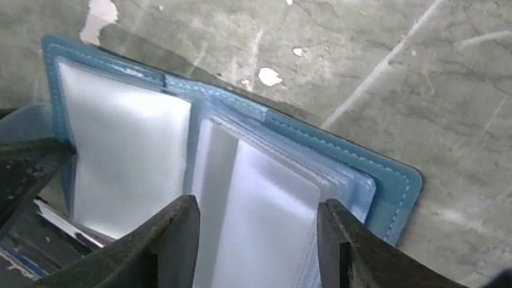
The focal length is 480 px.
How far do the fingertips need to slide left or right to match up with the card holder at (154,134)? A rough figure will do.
5 cm left
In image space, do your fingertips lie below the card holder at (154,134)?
yes
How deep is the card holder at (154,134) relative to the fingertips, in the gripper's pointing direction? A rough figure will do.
about 5 cm
